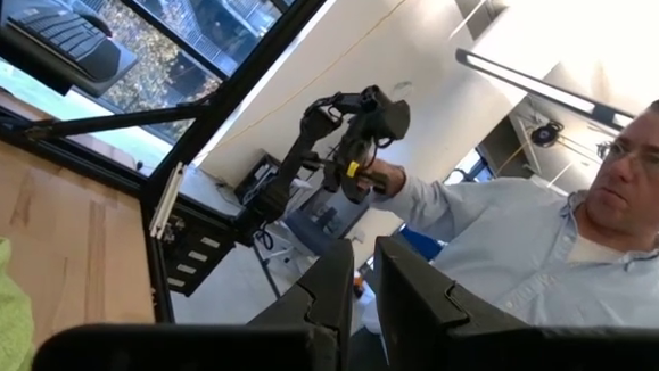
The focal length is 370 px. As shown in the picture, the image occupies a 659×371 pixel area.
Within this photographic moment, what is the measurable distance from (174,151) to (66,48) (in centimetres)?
41.0

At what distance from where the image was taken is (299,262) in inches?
160.66

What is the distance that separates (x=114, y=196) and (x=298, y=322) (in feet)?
2.494

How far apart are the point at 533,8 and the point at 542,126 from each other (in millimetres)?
1682

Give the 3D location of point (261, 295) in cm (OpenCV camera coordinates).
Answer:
(-56.2, 90.2, 299.7)

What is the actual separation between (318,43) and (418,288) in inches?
133.78

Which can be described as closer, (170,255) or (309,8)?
(309,8)

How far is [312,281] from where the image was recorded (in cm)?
7.5

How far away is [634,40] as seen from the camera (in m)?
2.751

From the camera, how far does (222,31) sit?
10.293 feet

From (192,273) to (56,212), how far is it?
15.96 inches

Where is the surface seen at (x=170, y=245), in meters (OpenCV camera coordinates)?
(-0.366, 0.137, 0.836)

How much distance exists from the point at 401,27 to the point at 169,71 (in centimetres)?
207.5

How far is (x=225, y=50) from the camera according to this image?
3203mm

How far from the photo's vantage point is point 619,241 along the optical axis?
0.555m

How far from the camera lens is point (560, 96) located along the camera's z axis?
2498mm

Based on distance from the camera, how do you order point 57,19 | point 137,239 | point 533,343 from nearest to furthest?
1. point 533,343
2. point 137,239
3. point 57,19

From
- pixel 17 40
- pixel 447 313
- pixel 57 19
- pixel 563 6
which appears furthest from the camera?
pixel 563 6

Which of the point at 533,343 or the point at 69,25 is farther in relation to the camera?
the point at 69,25

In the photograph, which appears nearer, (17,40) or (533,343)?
(533,343)

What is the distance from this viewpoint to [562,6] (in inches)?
119.46

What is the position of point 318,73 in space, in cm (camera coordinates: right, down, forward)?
(-10.5, -100.7, 333.1)

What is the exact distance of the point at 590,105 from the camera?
7.658ft
